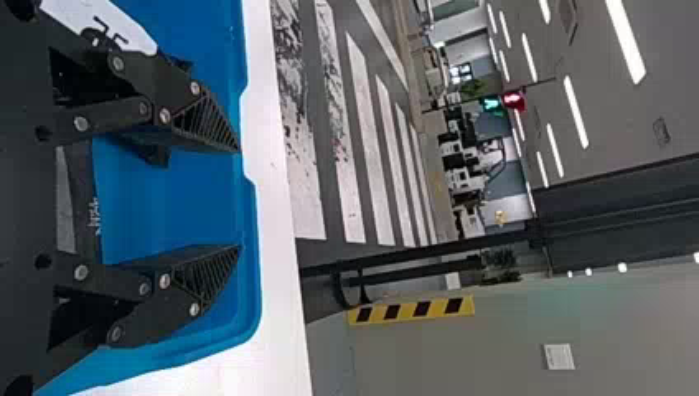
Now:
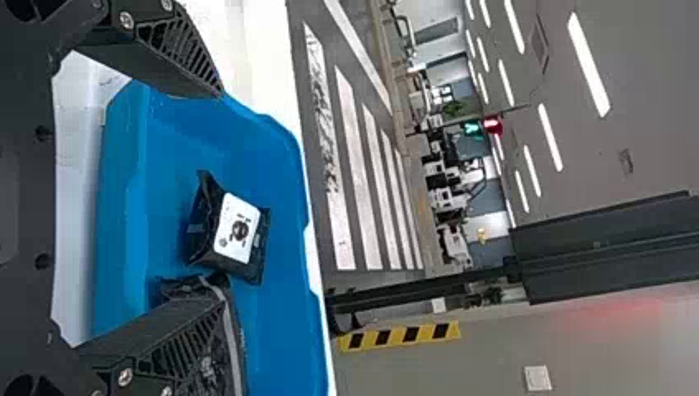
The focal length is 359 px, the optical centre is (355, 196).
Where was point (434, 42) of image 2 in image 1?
[453, 17]
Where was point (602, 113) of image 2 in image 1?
[636, 79]
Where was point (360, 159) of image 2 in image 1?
[372, 128]
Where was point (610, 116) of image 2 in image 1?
[646, 82]
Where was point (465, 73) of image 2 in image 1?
[486, 50]
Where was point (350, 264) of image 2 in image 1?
[360, 237]
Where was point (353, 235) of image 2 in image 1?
[364, 207]
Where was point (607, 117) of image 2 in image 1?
[642, 84]
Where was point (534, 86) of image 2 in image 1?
[560, 57]
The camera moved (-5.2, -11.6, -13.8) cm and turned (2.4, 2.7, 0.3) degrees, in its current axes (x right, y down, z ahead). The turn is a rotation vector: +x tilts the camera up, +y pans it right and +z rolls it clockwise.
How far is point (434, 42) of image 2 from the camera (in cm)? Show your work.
Same point in image 1: (453, 17)
Lens distortion: small
Corrected for the turn = (453, 17) rotated by (-2.4, -2.7, -0.3) degrees = (432, 37)
Parallax in y = 37 − 42 = -5 px, too small to triangulate
Estimated depth ≈ 819.5 cm
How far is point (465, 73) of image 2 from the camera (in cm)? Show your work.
Same point in image 1: (486, 50)
Lens distortion: small
Corrected for the turn = (486, 50) rotated by (-2.4, -2.7, -0.3) degrees = (465, 69)
Parallax in y = 69 − 73 = -4 px, too small to triangulate
Estimated depth ≈ 813.8 cm
